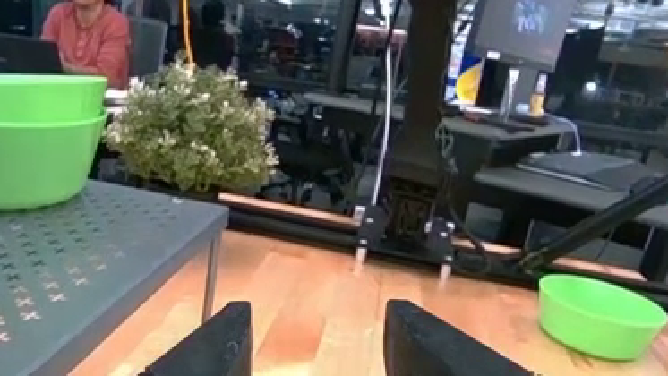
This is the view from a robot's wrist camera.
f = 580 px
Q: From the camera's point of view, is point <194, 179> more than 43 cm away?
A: yes
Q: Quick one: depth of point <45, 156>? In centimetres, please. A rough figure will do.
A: 27 cm
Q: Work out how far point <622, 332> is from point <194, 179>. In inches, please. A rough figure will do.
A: 17 in
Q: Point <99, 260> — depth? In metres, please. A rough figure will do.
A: 0.24 m
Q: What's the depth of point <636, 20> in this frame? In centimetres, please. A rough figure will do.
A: 266 cm
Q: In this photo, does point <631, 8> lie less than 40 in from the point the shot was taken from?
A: no
